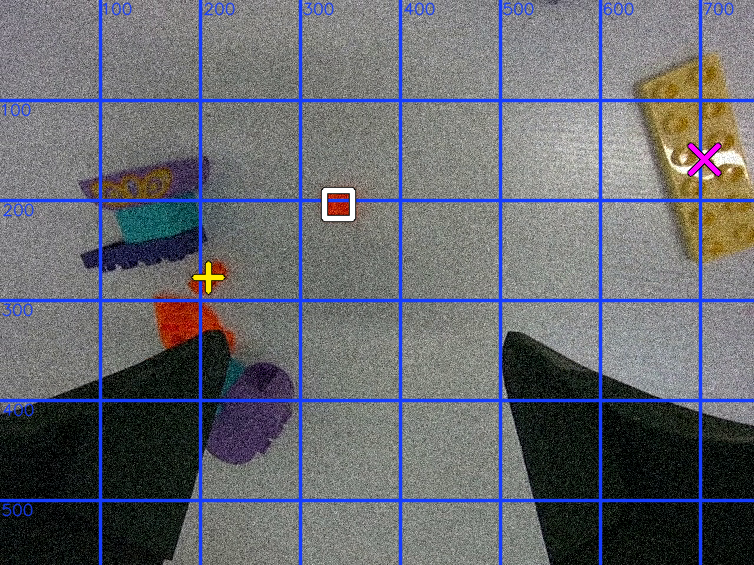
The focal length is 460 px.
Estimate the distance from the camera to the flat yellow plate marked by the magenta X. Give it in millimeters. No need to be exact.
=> 218
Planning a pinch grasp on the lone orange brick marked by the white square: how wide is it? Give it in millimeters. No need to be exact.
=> 18
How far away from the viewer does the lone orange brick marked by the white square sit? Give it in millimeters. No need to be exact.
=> 258
